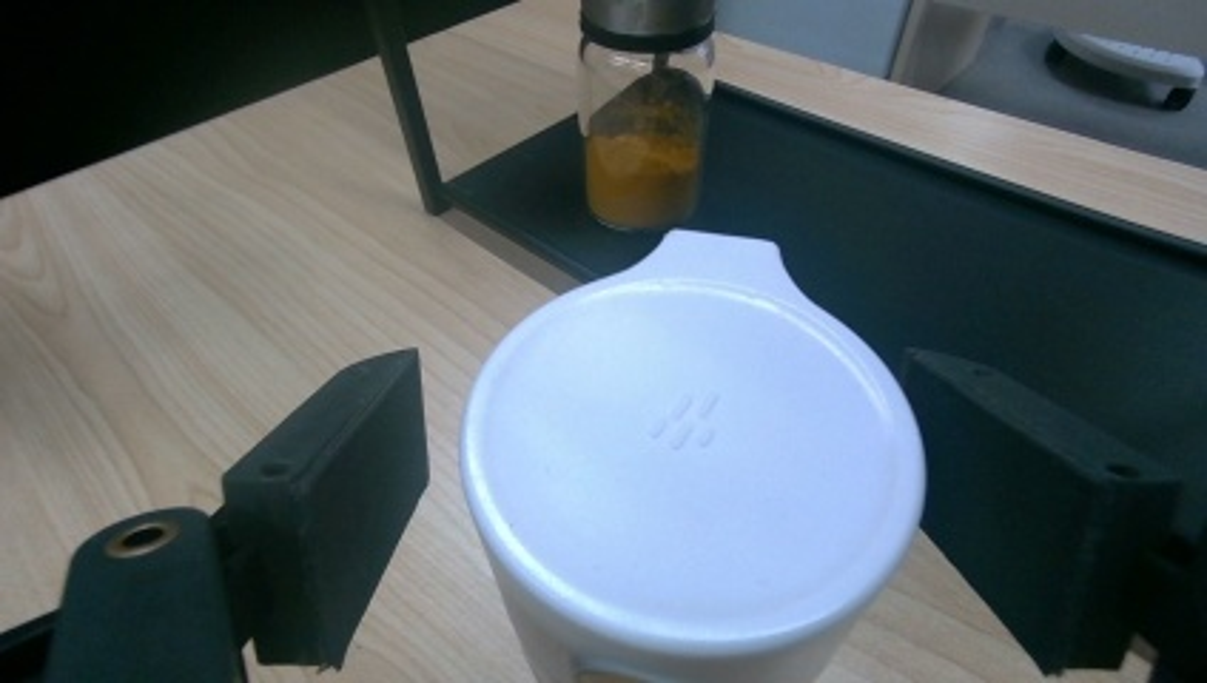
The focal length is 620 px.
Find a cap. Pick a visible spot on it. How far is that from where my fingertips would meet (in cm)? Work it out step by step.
Where the fingertips would meet: at (652, 378), depth ≈ 11.2 cm
Cap: at (693, 453), depth ≈ 7.9 cm
Ahead = object depth - fingertip depth = 7.9 - 11.2 = -3.3 cm
Right of the fingertips ≈ 0.3 cm
Down from the fingertips ≈ 0.8 cm
Straight-line distance = √(ahead² + right² + down²) = √((-3.3)² + 0.3² + 0.8²) = 3.4 cm
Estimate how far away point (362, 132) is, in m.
0.430
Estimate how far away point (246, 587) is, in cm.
6.0
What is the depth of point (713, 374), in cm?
8.8
